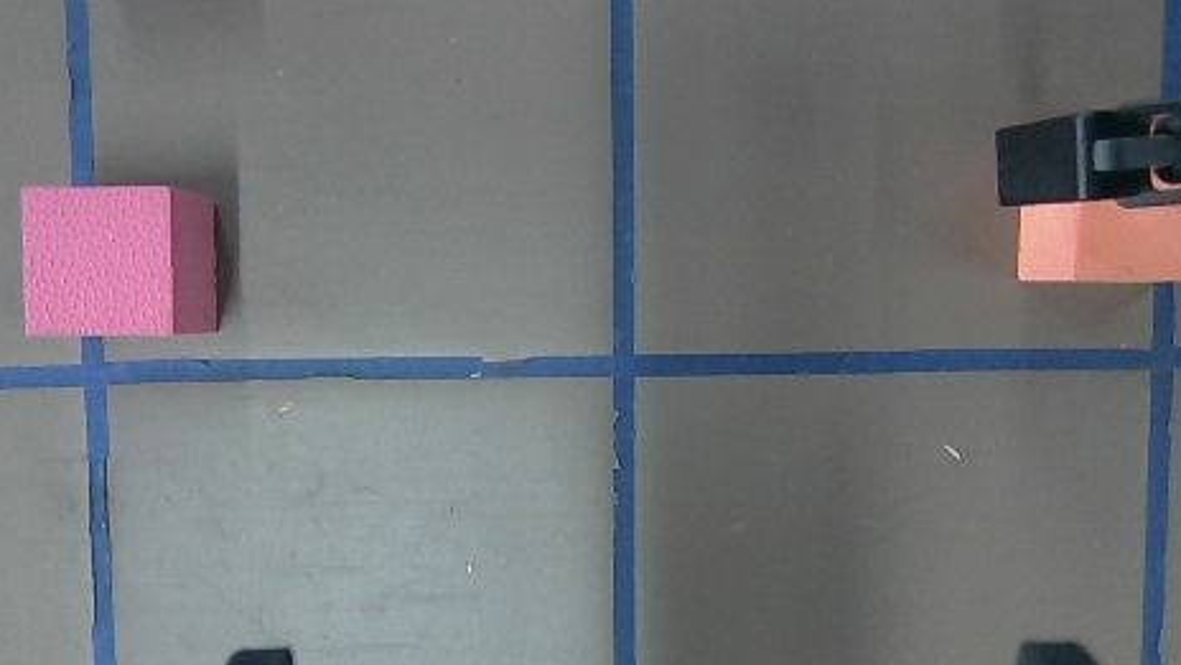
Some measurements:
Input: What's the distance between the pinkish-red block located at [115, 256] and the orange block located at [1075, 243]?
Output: 37.8 cm.
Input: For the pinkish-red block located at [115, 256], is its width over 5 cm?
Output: Yes.
